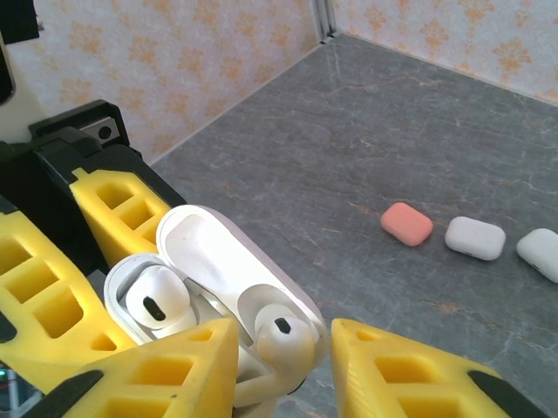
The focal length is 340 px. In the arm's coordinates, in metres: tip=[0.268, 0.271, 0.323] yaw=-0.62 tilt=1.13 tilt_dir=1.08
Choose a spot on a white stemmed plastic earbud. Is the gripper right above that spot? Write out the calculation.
White stemmed plastic earbud: pixel (158, 298)
Spot straight below the gripper: (283, 334)
Error right in the image ≈ -0.028 m
Error up in the image ≈ 0.005 m
Image right, in the arm's axes = (cos(yaw), sin(yaw)) = (cos(-0.62), sin(-0.62)) = (0.814, -0.581)
Image up, in the arm's axes = (-sin(yaw), cos(yaw)) = (0.581, 0.814)
Move = error right * image right + error up * image up = -0.028 * (0.814, -0.581) + 0.005 * (0.581, 0.814) = (-0.020, 0.020) m
New position = tip + move = (0.268, 0.271) + (-0.020, 0.020) = (0.248, 0.291) m
Length of the move = sqrt((-0.020)^2 + 0.020^2) = 0.028 m
Lined up (within 0.02 m)? 0.028 >= 0.02, so no
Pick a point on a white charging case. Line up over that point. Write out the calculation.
White charging case: pixel (475, 239)
Spot straight below the gripper: (283, 334)
Error right in the image ≈ 0.152 m
Error up in the image ≈ 0.180 m
Image right, in the arm's axes = (cos(yaw), sin(yaw)) = (cos(-0.62), sin(-0.62)) = (0.814, -0.581)
Image up, in the arm's axes = (-sin(yaw), cos(yaw)) = (0.581, 0.814)
Move = error right * image right + error up * image up = 0.152 * (0.814, -0.581) + 0.180 * (0.581, 0.814) = (0.228, 0.058) m
New position = tip + move = (0.268, 0.271) + (0.228, 0.058) = (0.496, 0.329) m
Length of the move = sqrt(0.228^2 + 0.058^2) = 0.235 m
Lined up to begin with (within 0.02 m)? 0.235 >= 0.02, so no
